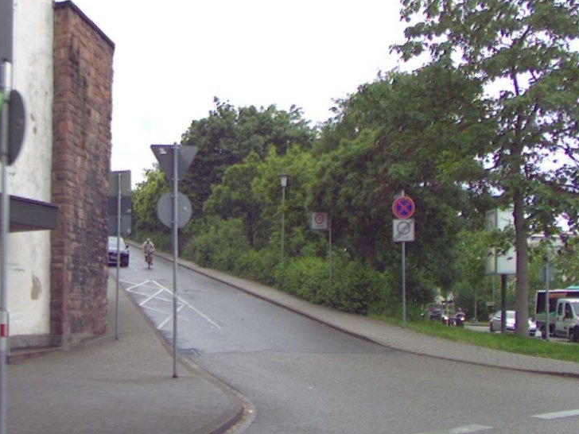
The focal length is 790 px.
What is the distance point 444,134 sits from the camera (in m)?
25.1

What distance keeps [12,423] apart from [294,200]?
2857 cm

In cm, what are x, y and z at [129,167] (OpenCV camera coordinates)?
(-383, -118, 1889)

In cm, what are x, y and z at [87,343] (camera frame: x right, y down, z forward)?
(-439, 267, 1690)

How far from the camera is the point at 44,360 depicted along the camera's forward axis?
1402 cm

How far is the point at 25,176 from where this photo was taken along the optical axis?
16.0m

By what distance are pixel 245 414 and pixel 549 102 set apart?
51.0ft

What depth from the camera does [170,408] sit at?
29.5ft

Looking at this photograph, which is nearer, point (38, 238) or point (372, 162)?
point (38, 238)

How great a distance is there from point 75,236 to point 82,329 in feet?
6.92

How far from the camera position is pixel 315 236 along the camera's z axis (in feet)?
116

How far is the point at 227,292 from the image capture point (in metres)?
31.5

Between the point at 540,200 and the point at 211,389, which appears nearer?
the point at 211,389

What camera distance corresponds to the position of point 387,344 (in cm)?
2021

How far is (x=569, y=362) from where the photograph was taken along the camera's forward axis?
18.5 m

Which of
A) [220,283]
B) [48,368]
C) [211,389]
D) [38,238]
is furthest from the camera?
[220,283]

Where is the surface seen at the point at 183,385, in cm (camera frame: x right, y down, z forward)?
(-151, 233, 1129)

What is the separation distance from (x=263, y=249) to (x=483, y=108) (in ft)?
50.9

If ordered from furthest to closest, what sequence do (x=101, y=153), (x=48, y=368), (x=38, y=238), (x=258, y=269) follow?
(x=258, y=269) > (x=101, y=153) > (x=38, y=238) > (x=48, y=368)

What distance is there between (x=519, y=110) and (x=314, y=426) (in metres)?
15.4

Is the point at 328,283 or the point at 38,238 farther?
the point at 328,283

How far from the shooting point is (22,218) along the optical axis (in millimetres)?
13924

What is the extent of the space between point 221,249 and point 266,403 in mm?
34795
